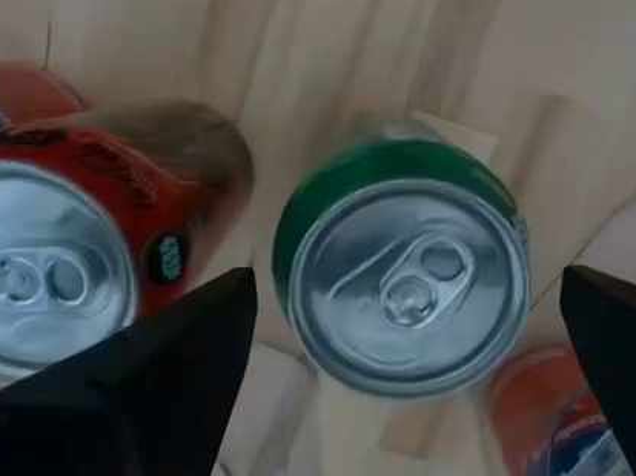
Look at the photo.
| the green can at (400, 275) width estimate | 2 inches |
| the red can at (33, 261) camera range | 4 inches |
